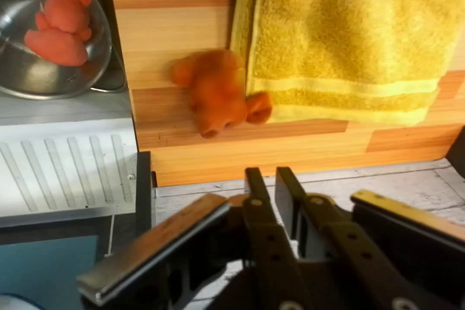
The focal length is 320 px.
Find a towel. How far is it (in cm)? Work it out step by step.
Position in the image: (346, 57)
Edge pixels: (245, 62), (448, 62)
Size in the image = 448 - 245 = 203 px
Physical size ≈ 16.7 cm
Depth = focal length * physical size / size in the image = 320 * 16.7 / 203 = 26.3 cm
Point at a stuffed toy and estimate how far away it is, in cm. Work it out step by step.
Position in the image: (206, 72)
Edge pixels: (201, 52), (239, 123)
Size in the image = sqrt((239 - 201)^2 + (123 - 52)^2) = 81 px
Physical size ≈ 6.1 cm
Depth = focal length * physical size / size in the image = 320 * 6.1 / 81 = 24.1 cm
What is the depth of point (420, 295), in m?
0.071
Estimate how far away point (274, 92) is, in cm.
25.9
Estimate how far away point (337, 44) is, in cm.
23.5
